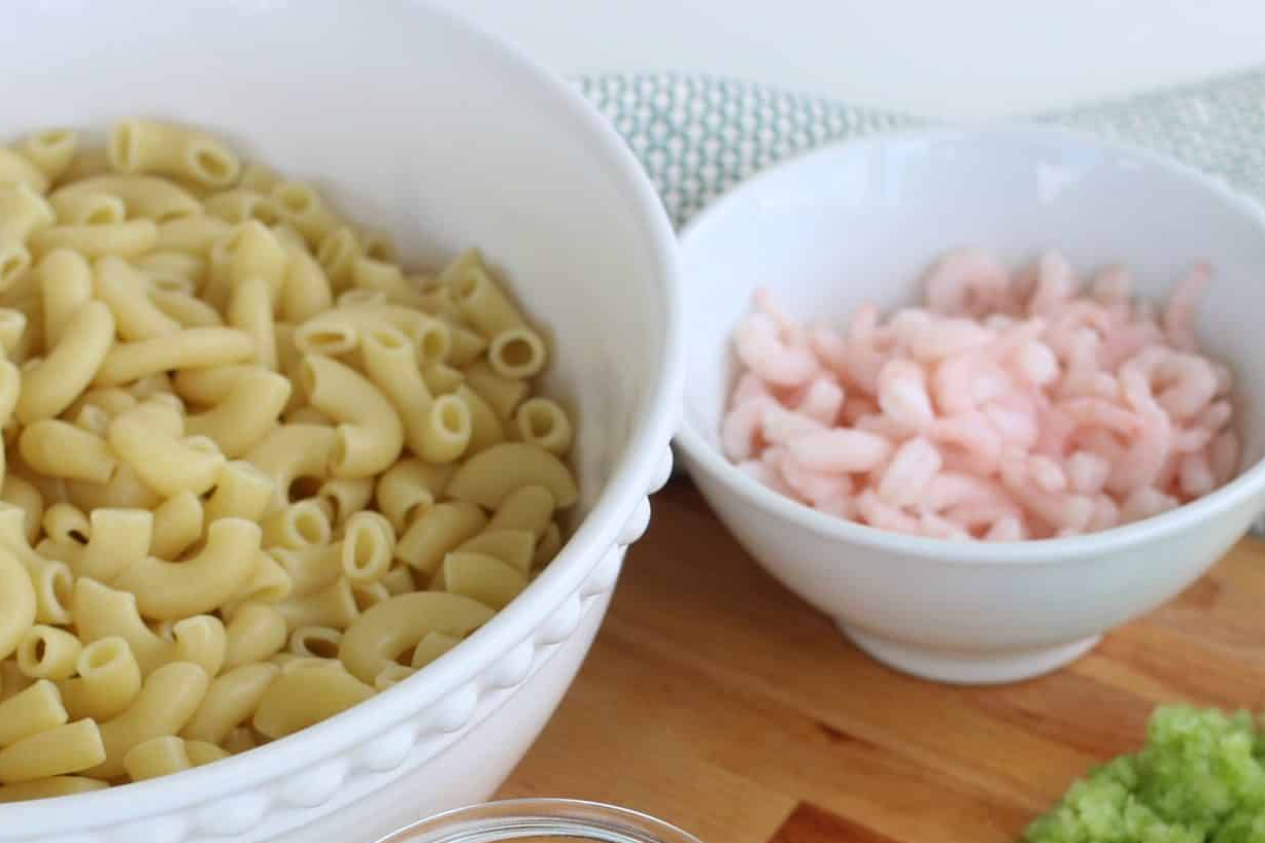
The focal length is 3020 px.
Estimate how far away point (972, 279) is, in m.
0.745
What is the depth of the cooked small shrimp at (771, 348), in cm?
71.5
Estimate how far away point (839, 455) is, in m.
0.677
